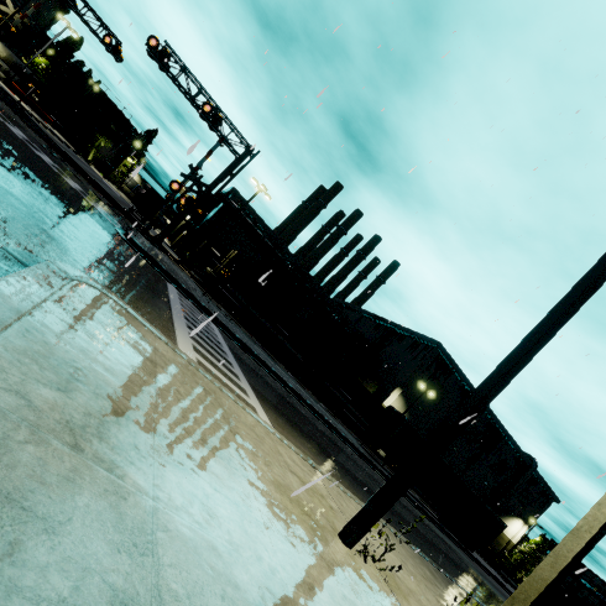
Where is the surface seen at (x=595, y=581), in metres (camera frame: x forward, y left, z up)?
(59.92, -45.46, -43.63)

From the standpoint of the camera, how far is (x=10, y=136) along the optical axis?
1380cm

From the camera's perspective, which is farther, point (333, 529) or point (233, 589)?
point (333, 529)

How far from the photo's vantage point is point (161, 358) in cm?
499

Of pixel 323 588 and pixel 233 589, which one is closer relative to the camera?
pixel 233 589

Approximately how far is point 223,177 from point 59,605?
26.5 metres

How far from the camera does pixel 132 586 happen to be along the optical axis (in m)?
1.62

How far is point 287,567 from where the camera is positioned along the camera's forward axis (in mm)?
2956

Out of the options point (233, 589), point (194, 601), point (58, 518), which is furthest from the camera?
point (233, 589)

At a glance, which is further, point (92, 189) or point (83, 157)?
point (83, 157)

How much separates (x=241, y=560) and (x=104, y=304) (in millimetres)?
3605

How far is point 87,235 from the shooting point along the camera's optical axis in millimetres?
9854

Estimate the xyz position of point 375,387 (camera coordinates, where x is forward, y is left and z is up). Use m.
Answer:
(51.94, -9.47, -11.40)

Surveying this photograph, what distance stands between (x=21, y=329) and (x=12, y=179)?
23.8 feet

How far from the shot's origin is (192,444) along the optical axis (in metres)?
3.46

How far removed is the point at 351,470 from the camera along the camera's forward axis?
14.1 metres

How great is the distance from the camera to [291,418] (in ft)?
40.6

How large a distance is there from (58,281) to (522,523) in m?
82.5

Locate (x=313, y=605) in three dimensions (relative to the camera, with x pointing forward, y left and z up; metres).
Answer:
(2.78, -0.07, -2.25)

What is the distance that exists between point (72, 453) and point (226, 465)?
1911 mm

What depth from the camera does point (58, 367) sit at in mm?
2684

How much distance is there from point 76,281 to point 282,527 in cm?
369

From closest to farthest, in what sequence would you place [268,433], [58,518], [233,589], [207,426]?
[58,518] < [233,589] < [207,426] < [268,433]
